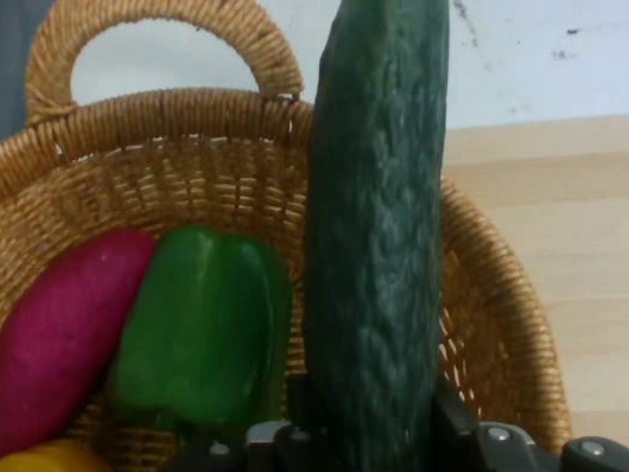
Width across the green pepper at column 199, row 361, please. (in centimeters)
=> approximately 5.8 centimeters
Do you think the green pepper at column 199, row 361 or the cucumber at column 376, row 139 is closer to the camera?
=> the cucumber
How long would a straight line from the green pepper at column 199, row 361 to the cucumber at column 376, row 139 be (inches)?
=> approximately 4.6 inches
